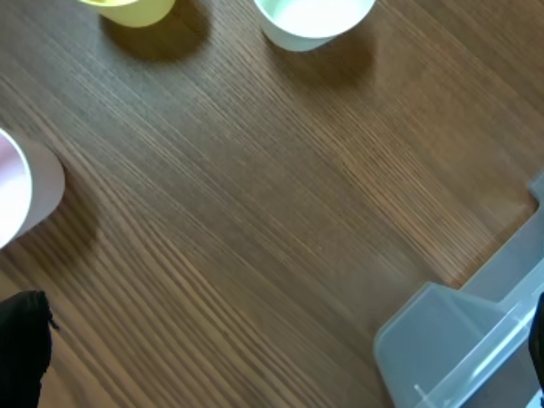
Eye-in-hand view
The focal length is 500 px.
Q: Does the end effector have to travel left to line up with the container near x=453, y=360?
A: no
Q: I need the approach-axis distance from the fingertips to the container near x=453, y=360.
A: 104 mm
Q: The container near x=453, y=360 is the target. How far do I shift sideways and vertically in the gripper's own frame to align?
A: 80 mm to the right and 137 mm down
